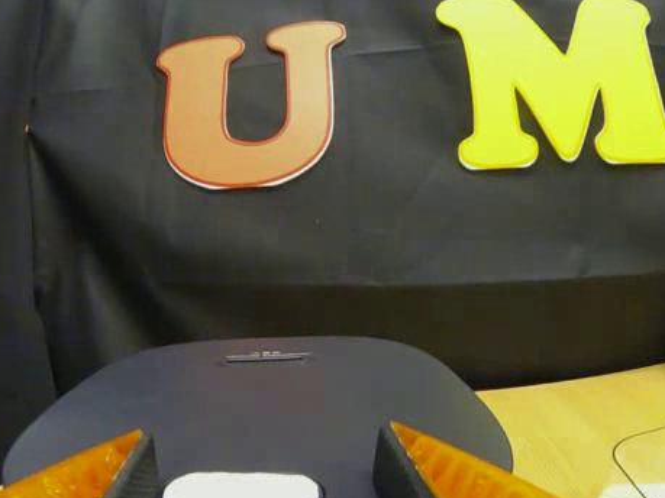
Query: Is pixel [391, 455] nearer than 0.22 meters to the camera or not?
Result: Yes.
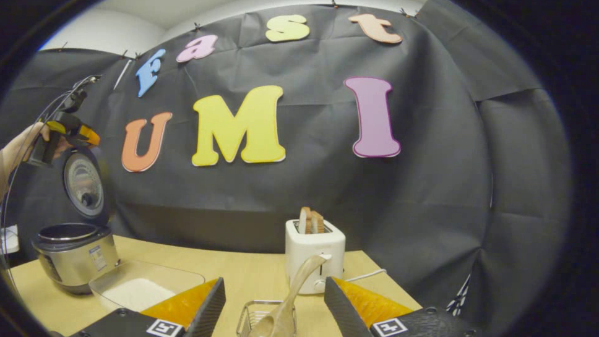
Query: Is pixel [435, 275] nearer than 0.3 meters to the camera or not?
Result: No.
